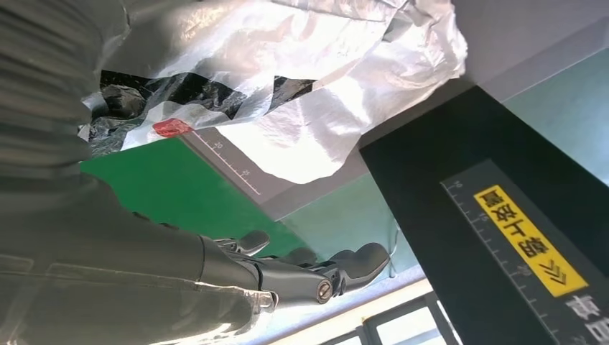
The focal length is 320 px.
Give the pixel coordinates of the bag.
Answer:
(309, 94)

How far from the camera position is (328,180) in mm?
411

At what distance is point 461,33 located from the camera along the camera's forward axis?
289 mm
